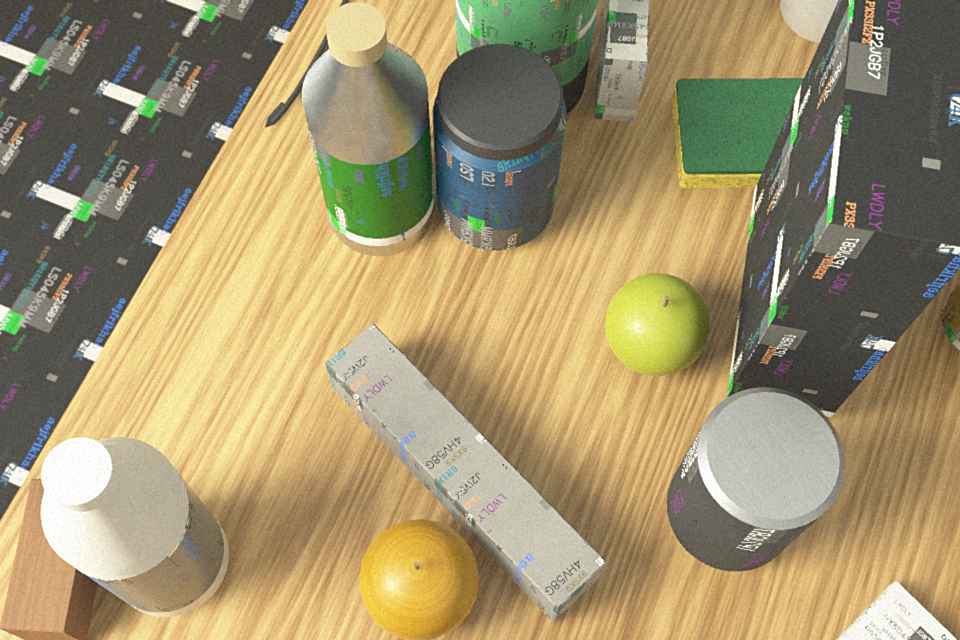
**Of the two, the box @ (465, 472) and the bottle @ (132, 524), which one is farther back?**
box

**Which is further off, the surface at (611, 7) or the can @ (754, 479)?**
surface at (611, 7)

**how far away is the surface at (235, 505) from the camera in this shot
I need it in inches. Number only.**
27.3

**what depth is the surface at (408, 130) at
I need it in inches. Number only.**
25.2

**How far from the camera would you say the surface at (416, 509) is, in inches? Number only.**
27.3

